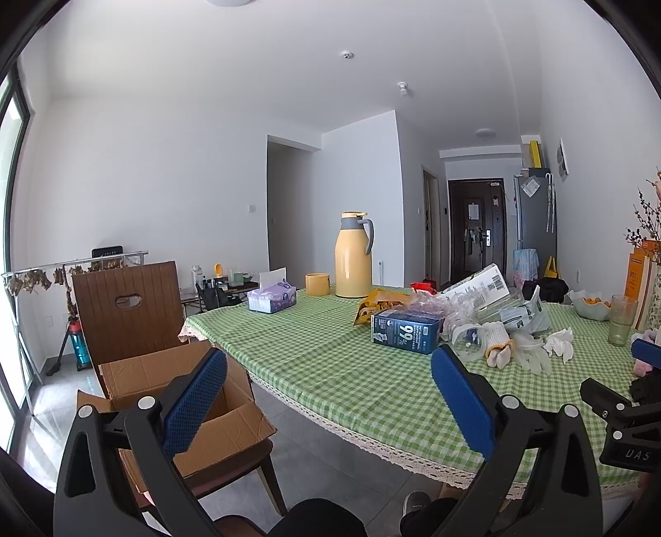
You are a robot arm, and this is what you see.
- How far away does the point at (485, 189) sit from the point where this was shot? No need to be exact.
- 4.1 meters
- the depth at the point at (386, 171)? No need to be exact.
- 3.1 meters
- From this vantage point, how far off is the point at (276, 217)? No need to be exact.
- 4.6 meters
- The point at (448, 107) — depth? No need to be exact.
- 2.5 meters
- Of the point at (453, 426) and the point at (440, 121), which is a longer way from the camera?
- the point at (440, 121)
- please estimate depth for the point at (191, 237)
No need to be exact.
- 2.4 meters
